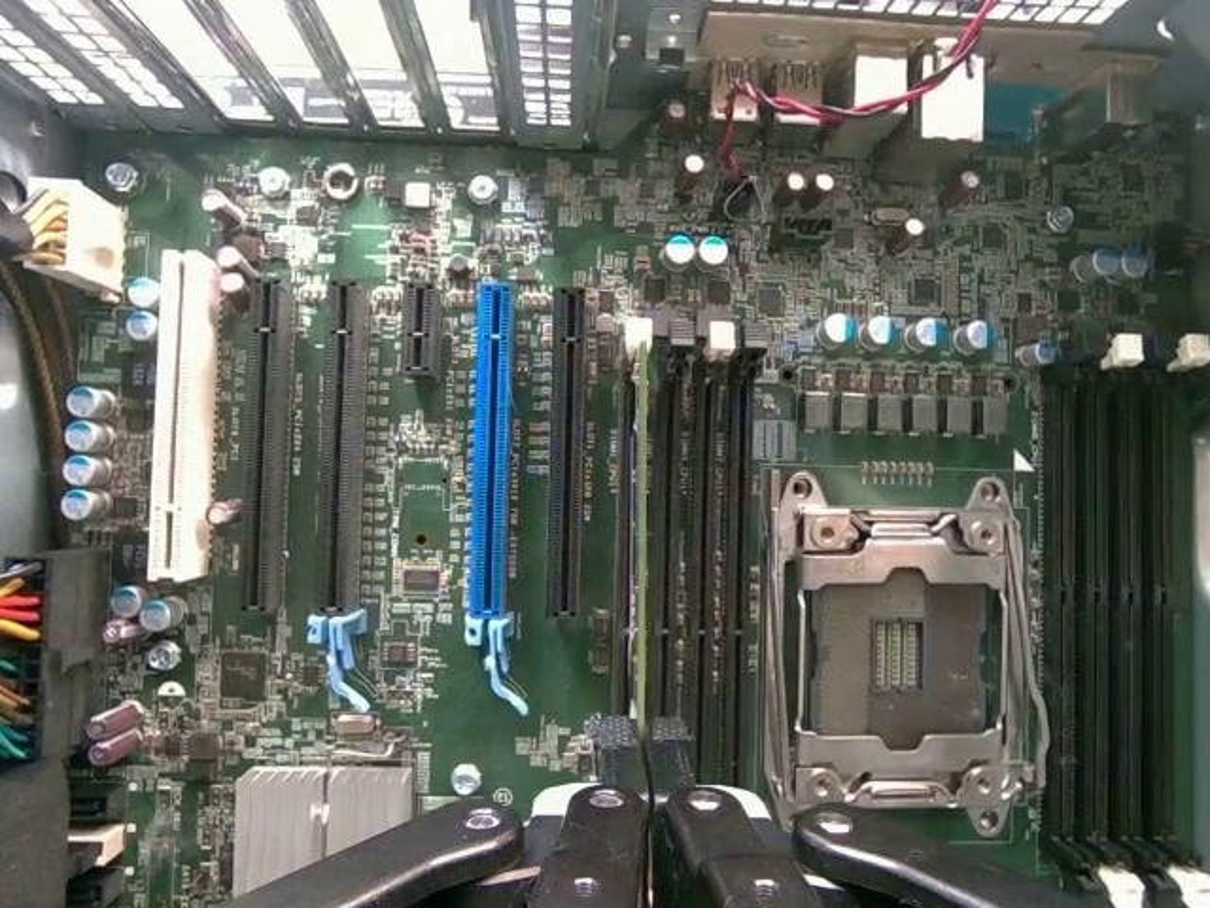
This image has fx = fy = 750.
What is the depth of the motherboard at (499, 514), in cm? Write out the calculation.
Physical span ≈ 30.6 cm
Endpoints: (78, 522), (1150, 504)
Apparent span = √((1150 - 78)² + (522 - 504)²) = 1072 px
Distance = focal length · physical span / apparent span = 750 · 30.6 / 1072 = 21.4 cm
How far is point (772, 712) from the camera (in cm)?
21.0
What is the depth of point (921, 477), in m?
0.217
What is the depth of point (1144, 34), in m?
0.187
